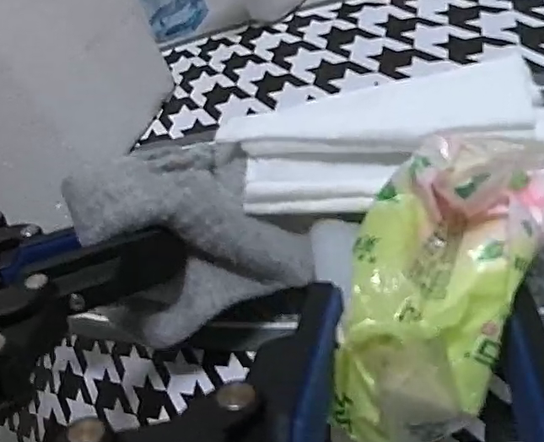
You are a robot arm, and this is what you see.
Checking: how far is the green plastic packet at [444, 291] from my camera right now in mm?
The estimated depth of the green plastic packet at [444, 291] from the camera is 98 millimetres.
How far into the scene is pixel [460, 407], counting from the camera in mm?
Looking through the camera, pixel [460, 407] is about 90 millimetres away.
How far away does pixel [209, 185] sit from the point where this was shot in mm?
The range from the camera to pixel [209, 185] is 165 millimetres.
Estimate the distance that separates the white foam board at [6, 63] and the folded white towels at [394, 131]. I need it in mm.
Taking depth into account, the white foam board at [6, 63] and the folded white towels at [394, 131] are 193 millimetres apart.
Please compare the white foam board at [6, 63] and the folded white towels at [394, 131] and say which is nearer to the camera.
For the white foam board at [6, 63] versus the folded white towels at [394, 131], closer to the camera is the folded white towels.
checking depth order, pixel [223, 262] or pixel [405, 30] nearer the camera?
Checking pixel [223, 262] against pixel [405, 30], the one with less depth is pixel [223, 262].
